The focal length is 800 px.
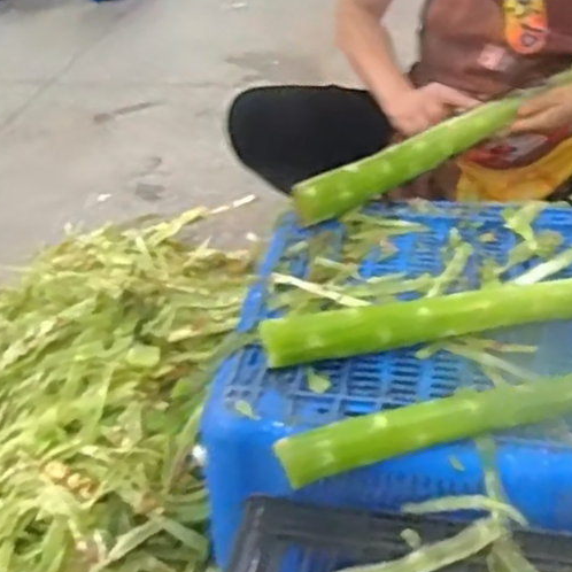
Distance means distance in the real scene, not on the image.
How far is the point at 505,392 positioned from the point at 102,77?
172.2 cm

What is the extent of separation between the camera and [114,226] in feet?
5.193

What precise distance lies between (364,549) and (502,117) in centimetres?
56.9

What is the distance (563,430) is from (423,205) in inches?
14.34

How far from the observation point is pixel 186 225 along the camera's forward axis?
62.28 inches

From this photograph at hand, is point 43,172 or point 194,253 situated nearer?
point 194,253

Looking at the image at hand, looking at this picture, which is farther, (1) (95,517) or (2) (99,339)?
(2) (99,339)

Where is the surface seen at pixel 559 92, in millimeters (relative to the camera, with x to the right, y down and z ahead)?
(350, -248, 985)

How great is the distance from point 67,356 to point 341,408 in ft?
1.703

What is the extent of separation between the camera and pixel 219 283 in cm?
144.1

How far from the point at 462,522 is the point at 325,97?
0.747m

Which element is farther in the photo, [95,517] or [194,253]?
[194,253]

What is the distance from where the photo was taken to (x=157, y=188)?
1679 millimetres

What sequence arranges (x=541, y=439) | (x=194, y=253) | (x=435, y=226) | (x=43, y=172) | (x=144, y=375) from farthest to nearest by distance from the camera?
1. (x=43, y=172)
2. (x=194, y=253)
3. (x=144, y=375)
4. (x=435, y=226)
5. (x=541, y=439)

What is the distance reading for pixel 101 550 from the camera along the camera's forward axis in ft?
3.092

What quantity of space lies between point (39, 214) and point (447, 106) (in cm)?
89.8

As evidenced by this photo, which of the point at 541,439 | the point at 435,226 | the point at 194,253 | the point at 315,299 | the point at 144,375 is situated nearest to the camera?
the point at 541,439

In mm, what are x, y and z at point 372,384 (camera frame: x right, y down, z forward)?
(82, 90, 754)

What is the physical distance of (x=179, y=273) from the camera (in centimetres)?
143.2

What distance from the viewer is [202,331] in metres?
1.125

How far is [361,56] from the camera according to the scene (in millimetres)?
1211

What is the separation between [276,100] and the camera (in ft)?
3.916

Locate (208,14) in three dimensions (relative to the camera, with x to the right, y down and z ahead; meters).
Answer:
(-0.234, -0.826, 2.381)
